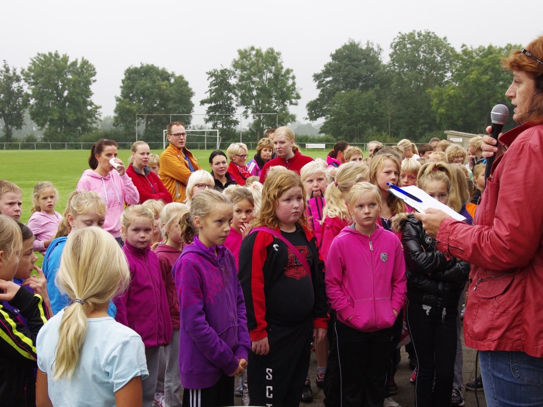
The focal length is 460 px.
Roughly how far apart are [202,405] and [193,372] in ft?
0.71

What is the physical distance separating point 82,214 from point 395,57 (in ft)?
272

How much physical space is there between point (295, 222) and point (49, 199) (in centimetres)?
335

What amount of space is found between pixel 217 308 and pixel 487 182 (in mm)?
1726

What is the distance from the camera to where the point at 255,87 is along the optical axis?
69.0 m

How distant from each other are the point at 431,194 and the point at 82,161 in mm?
35872

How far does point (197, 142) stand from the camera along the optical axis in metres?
48.5

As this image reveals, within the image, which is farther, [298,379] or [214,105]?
[214,105]

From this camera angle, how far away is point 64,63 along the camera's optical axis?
250ft

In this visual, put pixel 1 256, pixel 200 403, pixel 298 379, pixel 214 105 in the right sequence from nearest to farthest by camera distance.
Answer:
pixel 1 256, pixel 200 403, pixel 298 379, pixel 214 105

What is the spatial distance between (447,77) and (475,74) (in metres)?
17.7

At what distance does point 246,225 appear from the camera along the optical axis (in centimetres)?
411

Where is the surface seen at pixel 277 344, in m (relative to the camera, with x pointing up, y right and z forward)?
(-1.01, 0.04, 3.32)

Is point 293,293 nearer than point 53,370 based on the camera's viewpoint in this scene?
No

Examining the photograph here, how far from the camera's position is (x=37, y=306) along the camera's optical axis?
92.8 inches

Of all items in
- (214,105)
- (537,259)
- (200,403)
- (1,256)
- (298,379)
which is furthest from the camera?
(214,105)

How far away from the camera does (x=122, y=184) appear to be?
6216mm

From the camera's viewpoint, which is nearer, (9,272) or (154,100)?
(9,272)

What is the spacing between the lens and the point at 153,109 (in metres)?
69.9

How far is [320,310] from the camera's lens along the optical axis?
3590 mm

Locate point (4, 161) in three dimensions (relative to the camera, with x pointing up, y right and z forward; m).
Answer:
(3.03, -19.29, 33.70)

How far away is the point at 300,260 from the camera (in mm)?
3418

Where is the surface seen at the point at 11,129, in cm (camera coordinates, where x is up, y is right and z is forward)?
(1212, -4270, 7662)
